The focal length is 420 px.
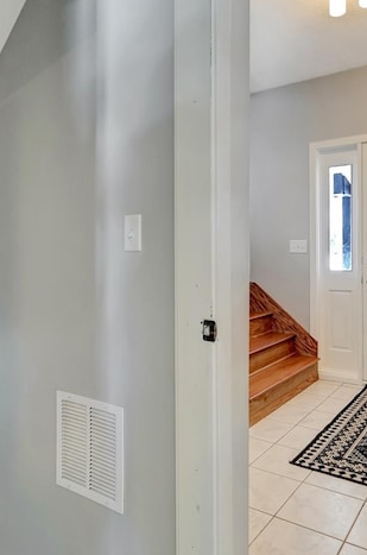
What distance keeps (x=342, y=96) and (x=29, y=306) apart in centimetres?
291

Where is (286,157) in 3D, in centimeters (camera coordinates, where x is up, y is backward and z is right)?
(110, -362, 96)

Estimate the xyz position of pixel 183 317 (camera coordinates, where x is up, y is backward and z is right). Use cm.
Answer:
(-10, -113, 1)

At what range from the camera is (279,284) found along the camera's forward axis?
3.75m

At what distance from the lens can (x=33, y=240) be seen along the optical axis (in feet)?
5.80

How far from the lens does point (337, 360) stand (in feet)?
11.2

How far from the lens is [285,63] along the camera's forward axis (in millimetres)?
3214

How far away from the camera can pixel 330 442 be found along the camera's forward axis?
240 centimetres

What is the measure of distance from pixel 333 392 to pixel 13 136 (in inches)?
109

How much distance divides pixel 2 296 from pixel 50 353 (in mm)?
388

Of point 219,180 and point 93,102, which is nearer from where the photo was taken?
point 219,180

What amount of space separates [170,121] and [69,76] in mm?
575

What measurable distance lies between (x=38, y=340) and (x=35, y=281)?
0.24 m

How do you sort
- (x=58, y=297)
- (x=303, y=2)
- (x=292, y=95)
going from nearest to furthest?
(x=58, y=297)
(x=303, y=2)
(x=292, y=95)

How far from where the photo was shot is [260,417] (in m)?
2.85

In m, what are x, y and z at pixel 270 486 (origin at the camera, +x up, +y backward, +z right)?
(-1.01, -2.05, 0.44)

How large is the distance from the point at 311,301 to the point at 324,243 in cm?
53

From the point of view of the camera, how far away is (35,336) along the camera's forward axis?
1.80 meters

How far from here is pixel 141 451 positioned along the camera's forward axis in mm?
1384

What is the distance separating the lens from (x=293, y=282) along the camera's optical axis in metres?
3.65

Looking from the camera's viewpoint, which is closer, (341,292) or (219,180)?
(219,180)

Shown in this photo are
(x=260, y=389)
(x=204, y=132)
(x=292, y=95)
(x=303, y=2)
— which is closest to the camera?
(x=204, y=132)

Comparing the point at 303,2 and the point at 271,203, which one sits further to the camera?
the point at 271,203
